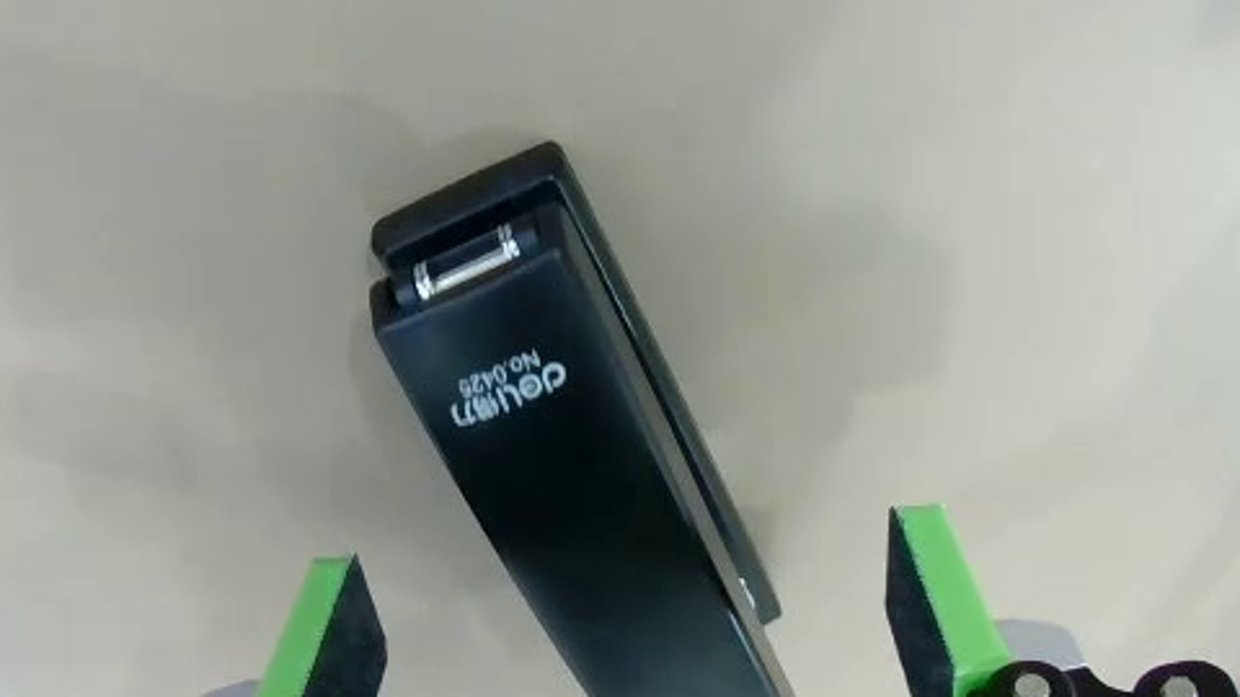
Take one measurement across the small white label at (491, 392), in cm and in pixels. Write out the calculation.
Physical span ≈ 1.6 cm
Opposite edges: (449, 411), (559, 364)
Apparent span = √((559 − 449)² + (411 − 364)²) = 120 px
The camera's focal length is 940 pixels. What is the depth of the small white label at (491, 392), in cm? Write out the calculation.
Distance = focal length × physical span / apparent span = 940 × 1.6 / 120 = 12.5 cm
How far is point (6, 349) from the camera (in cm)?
15.7
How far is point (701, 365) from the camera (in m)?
0.169
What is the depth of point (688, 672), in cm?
13.9
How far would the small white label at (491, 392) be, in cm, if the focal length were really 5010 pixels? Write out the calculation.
Distance = focal length × physical span / apparent span = 5010 × 1.6 / 120 = 66.8 cm
